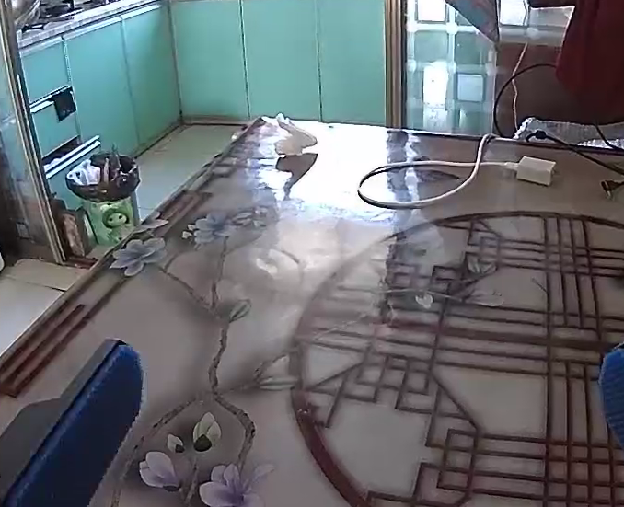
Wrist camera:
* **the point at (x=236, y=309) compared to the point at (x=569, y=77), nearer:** The point at (x=236, y=309).
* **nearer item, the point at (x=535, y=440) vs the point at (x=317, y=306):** The point at (x=535, y=440).
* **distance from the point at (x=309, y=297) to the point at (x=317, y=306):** 0.015 meters.
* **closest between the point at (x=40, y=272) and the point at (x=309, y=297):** The point at (x=309, y=297).
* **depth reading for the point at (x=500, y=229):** 0.562 meters.
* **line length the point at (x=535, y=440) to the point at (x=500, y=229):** 0.273 meters.
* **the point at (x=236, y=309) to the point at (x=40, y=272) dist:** 1.729 meters.
